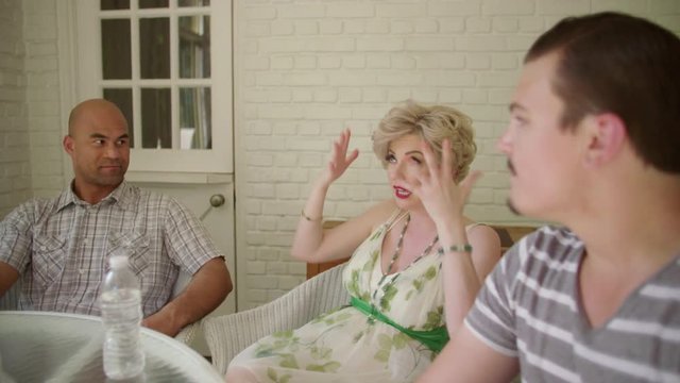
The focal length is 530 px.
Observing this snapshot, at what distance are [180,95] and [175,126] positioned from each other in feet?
0.60

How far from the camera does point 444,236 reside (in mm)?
1346

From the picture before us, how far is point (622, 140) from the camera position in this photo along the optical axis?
2.57 feet

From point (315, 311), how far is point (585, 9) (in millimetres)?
2099

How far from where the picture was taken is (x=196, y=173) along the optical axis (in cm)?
311

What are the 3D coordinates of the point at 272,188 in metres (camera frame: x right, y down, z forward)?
(-0.39, -0.02, 3.05)

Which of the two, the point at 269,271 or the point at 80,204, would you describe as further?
the point at 269,271

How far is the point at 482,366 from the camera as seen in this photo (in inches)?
41.7

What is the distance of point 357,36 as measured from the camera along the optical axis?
2.88 meters

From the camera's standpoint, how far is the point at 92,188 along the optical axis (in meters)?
2.23

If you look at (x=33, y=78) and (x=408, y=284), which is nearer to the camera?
(x=408, y=284)

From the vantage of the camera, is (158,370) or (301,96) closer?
(158,370)

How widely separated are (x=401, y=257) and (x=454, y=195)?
46 cm

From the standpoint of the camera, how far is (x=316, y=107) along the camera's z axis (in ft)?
9.71

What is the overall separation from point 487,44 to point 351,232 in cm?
144

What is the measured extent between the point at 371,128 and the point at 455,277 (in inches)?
66.5

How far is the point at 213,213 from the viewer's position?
124 inches

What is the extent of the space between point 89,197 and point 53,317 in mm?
770

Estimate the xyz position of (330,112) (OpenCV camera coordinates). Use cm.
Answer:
(-5, -44, 296)

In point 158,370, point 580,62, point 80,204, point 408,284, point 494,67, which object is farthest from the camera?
point 494,67

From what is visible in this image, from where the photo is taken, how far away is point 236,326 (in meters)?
1.82

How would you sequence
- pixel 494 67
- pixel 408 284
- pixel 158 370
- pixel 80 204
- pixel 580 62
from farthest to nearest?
pixel 494 67 > pixel 80 204 > pixel 408 284 > pixel 158 370 > pixel 580 62

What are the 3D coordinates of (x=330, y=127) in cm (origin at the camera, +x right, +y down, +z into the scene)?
(-5, -36, 297)
